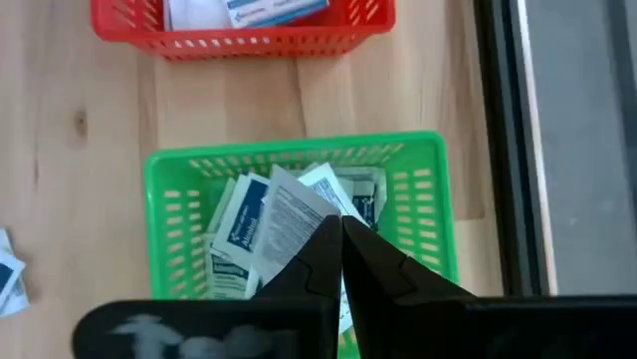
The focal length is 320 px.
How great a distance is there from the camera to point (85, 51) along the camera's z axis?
0.210 meters

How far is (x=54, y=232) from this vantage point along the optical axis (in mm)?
202

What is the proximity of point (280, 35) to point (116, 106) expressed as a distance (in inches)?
4.76

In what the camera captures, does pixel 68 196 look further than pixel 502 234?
No

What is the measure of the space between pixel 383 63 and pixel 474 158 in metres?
0.093

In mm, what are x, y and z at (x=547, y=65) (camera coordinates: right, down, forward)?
(172, -84, 239)

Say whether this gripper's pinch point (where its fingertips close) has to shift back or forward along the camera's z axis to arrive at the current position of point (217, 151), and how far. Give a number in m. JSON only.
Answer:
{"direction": "forward", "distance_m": 0.050}

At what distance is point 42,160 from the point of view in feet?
0.669

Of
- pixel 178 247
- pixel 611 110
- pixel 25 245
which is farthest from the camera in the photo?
pixel 611 110

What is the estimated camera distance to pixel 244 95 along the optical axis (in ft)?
0.713

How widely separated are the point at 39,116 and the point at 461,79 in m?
0.283

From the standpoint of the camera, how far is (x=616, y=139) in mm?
242

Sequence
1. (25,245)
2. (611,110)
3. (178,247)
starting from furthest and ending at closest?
(611,110) → (25,245) → (178,247)

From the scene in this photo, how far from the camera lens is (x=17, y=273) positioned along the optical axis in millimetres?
195

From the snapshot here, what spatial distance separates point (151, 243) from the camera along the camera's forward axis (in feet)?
0.501

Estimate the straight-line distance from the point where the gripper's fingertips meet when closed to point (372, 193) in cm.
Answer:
10.4

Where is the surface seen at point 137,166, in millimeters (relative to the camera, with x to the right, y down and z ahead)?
(-115, -8, 209)

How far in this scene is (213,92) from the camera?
8.50 inches

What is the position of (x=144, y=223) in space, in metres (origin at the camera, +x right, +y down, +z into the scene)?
(-0.110, 0.029, 0.208)

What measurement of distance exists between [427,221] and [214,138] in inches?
5.63

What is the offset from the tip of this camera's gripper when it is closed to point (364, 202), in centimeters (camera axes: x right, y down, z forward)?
(2.0, -0.3, 9.8)

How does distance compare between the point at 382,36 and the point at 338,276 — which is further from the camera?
the point at 382,36

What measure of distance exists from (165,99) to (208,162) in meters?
0.075

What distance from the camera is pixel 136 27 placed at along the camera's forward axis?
18.2cm

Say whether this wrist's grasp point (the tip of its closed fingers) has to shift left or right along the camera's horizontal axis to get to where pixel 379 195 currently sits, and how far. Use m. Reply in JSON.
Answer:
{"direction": "right", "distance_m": 0.031}

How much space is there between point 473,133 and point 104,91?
25.2 centimetres

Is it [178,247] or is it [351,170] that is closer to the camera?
[178,247]
